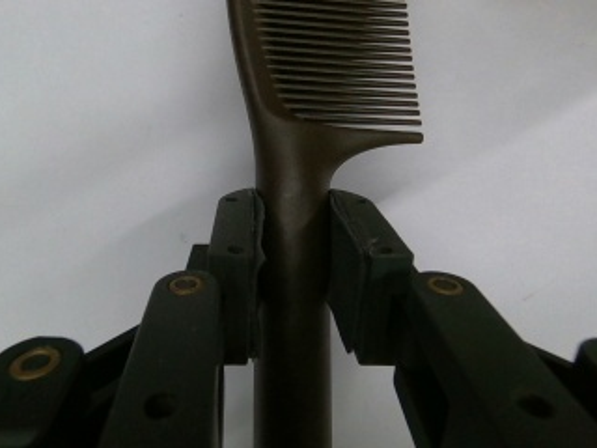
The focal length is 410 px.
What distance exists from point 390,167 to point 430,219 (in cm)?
2.1

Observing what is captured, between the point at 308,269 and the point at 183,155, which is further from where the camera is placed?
the point at 183,155

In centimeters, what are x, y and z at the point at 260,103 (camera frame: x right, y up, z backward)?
(-0.9, 2.8, -9.5)

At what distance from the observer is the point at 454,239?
5.26 inches

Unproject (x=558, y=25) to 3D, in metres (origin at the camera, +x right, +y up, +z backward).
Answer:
(0.090, 0.069, -0.147)

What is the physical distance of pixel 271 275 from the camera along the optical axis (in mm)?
93

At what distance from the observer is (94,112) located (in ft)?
0.436

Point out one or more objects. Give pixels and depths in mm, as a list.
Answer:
- dark comb (308, 140): 93 mm

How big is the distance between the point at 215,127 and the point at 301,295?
7.1cm

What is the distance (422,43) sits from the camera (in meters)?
0.143

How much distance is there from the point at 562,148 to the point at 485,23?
5.0 cm

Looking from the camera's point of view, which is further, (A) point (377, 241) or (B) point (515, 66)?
(B) point (515, 66)

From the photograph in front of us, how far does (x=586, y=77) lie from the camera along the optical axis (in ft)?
0.475

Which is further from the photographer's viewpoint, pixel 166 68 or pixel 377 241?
pixel 166 68

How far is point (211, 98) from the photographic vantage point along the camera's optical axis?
0.447 ft

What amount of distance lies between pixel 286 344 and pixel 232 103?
84 millimetres

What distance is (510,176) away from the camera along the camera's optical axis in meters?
0.138

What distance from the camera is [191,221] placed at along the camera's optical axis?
0.129 metres
